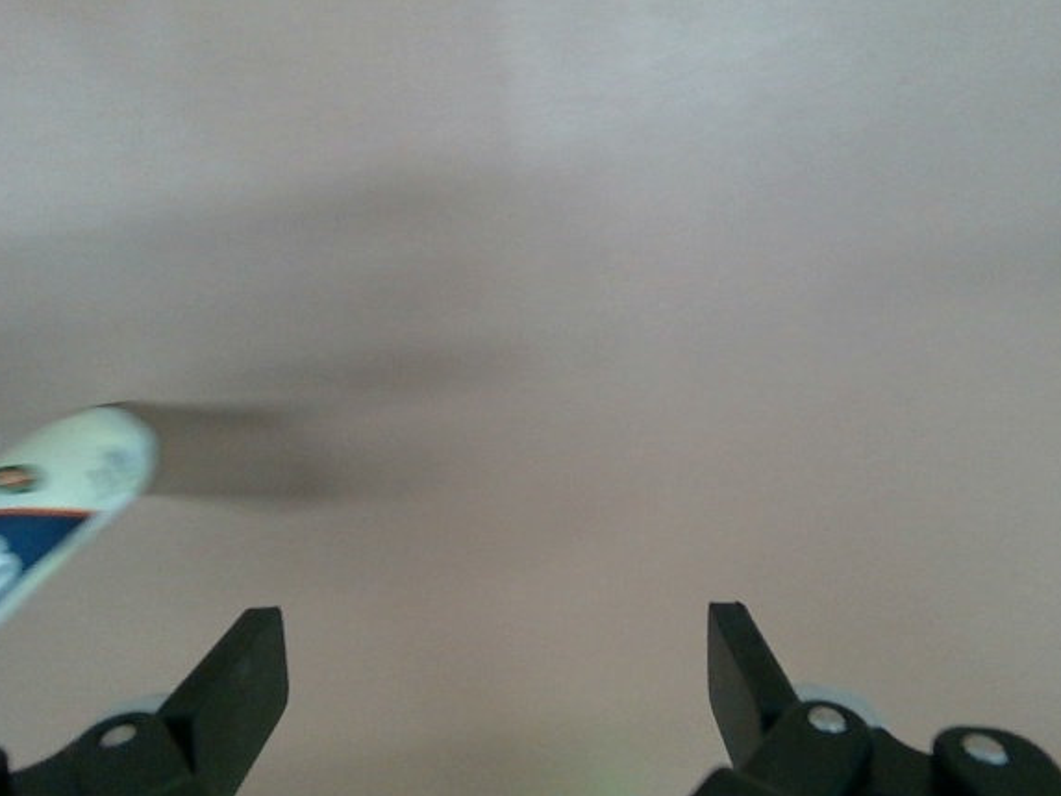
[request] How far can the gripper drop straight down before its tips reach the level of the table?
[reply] Approx. 34.6 centimeters.
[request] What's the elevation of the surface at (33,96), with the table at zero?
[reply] Approx. 0.0 centimeters.
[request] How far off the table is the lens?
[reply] Approx. 48.3 centimeters.
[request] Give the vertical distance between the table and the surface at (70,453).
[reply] Approx. 6.4 centimeters.
